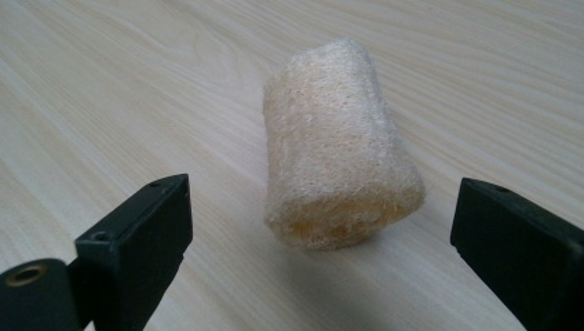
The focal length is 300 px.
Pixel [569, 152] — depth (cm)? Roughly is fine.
Depth: 18 cm.
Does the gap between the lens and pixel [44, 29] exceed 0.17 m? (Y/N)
Y
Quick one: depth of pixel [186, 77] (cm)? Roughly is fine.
It's roughly 21 cm from the lens.
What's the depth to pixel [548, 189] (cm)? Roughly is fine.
Somewhere near 17 cm.
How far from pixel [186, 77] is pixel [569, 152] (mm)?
About 246 mm, straight-line.
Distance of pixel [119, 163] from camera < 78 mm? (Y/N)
N
